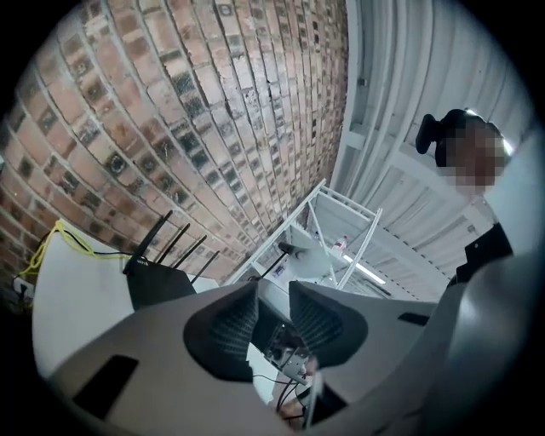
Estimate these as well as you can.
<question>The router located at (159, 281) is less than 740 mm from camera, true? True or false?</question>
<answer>True</answer>
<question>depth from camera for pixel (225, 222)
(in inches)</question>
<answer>Looks like 23.9 in.</answer>
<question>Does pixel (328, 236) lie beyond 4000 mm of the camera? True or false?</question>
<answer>False</answer>
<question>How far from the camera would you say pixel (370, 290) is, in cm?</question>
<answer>The depth is 363.4 cm.</answer>
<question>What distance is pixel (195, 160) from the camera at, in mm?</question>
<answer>That's 355 mm.</answer>
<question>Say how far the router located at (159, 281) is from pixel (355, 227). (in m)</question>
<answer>Around 1.467 m, point to point.</answer>
